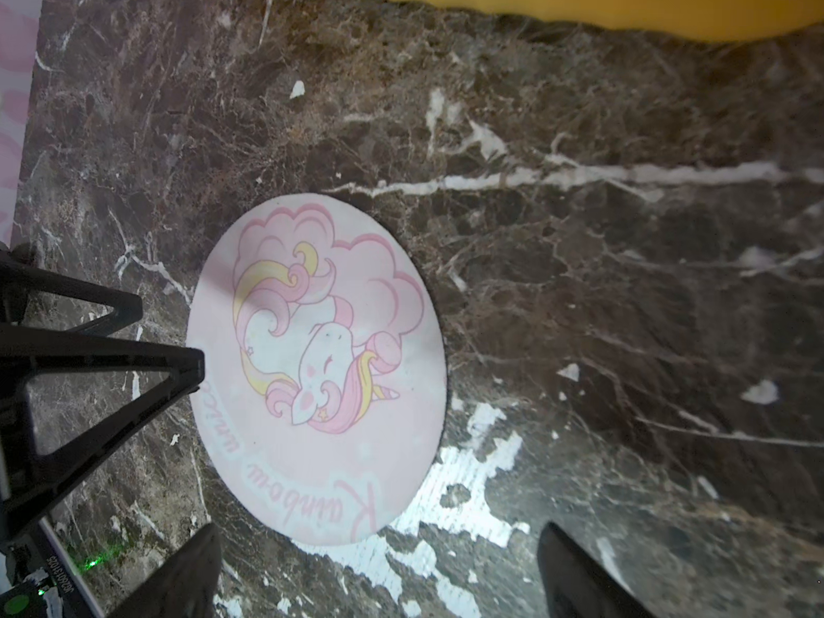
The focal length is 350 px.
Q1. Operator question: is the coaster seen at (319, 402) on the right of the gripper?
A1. no

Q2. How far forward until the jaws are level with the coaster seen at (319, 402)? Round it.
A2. 9 centimetres

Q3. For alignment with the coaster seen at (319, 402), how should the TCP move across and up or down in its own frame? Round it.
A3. left: 4 centimetres and down: 4 centimetres

